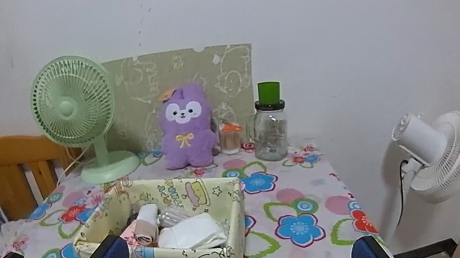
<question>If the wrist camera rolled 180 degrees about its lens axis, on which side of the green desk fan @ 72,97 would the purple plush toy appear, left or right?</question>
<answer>left</answer>
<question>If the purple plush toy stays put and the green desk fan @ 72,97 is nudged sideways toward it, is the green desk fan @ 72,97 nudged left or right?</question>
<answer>right</answer>
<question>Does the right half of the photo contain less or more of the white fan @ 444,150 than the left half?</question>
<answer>more</answer>
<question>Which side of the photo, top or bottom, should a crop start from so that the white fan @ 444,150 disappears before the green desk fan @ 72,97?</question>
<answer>bottom</answer>
